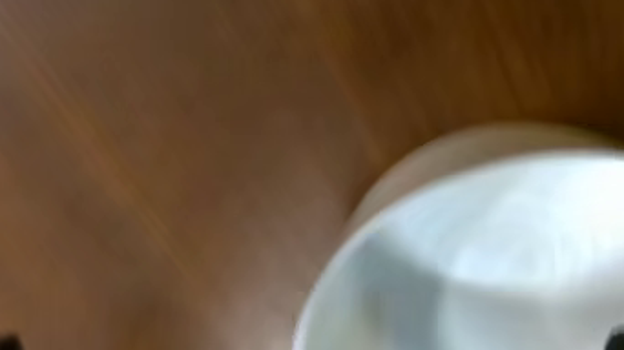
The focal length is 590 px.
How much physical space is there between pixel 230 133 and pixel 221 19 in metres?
0.034

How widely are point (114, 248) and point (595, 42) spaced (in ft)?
0.523

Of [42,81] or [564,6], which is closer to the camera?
[564,6]

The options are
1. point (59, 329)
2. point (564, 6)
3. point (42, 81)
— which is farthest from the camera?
point (59, 329)

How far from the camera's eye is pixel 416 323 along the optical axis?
0.663 ft

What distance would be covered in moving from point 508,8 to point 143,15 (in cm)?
9.9

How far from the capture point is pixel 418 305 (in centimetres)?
19.9

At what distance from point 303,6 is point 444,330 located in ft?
0.385

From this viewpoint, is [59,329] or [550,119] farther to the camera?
[59,329]

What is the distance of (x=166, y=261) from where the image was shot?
0.199m

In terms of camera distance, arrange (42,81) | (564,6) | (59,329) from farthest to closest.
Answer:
(59,329) > (42,81) > (564,6)

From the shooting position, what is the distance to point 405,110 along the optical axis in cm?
16.9

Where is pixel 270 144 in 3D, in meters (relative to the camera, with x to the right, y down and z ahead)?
(-0.012, -0.009, 0.177)

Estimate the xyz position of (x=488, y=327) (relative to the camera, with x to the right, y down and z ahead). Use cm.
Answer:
(5.9, 5.1, 19.8)

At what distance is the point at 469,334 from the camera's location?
7.90 inches

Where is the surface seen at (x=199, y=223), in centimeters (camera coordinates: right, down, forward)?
(-3.6, 1.5, 19.1)

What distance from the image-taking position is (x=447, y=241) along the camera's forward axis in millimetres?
186

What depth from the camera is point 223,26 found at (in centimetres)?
16.2

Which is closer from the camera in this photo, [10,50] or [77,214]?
[10,50]

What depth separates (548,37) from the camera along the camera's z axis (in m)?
0.156

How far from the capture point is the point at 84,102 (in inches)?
6.93
